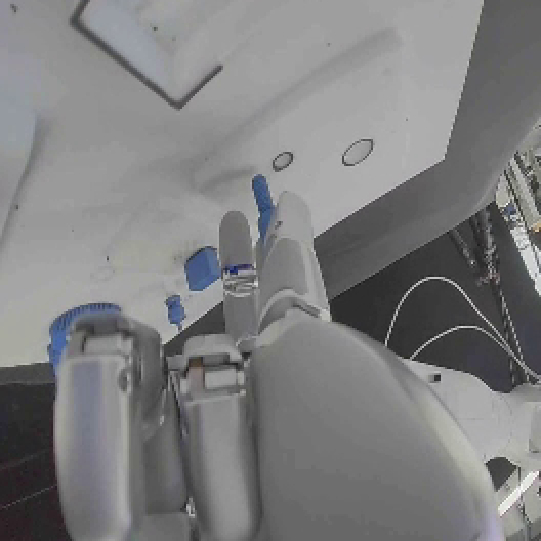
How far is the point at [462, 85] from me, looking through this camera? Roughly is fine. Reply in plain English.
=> Along the camera's viewing axis, the point at [462, 85] is 0.14 meters out.
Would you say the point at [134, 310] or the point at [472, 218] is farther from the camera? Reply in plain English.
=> Out of the point at [134, 310] and the point at [472, 218], the one further from the camera is the point at [472, 218].
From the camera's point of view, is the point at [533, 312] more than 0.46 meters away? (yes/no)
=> yes
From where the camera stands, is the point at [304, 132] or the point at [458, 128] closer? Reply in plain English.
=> In the depth comparison of the point at [304, 132] and the point at [458, 128], the closer one is the point at [304, 132].
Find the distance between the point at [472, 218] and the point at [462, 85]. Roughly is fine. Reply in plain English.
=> The distance from the point at [472, 218] to the point at [462, 85] is 0.64 meters.
